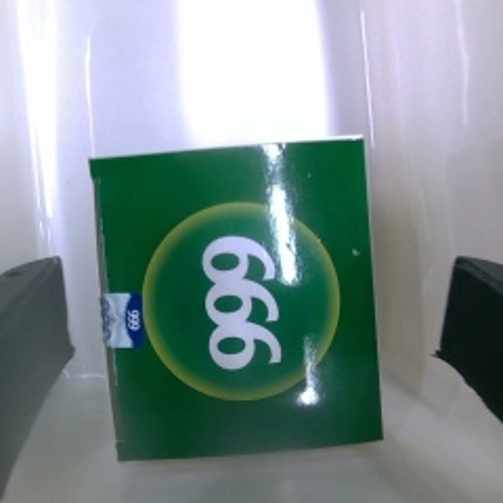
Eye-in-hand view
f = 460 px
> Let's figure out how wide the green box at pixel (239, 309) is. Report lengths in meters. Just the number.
0.075
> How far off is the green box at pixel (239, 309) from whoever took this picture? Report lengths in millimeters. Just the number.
125
